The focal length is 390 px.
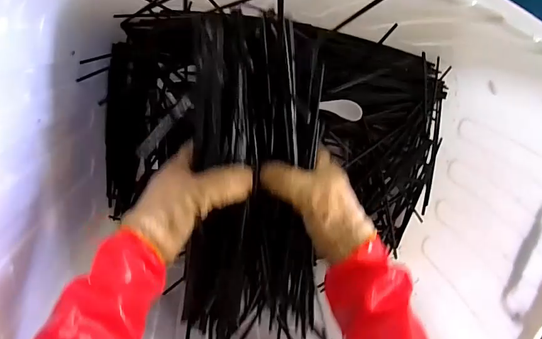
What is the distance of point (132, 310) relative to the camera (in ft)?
1.060

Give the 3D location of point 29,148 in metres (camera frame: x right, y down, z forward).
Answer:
(-0.262, -0.033, 0.367)

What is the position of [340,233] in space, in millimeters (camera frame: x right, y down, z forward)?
(73, 63, 393)

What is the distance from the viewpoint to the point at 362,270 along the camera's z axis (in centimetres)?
37.2

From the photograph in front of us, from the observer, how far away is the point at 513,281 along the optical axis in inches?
18.99

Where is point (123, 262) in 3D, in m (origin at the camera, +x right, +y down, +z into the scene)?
(-0.138, 0.086, 0.337)

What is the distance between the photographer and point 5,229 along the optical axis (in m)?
0.323

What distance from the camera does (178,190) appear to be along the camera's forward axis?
37.0cm

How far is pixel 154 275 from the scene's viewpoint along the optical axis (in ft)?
1.184

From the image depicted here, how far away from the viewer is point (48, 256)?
0.430 meters

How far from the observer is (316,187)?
396 millimetres

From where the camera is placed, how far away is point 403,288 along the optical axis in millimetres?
364
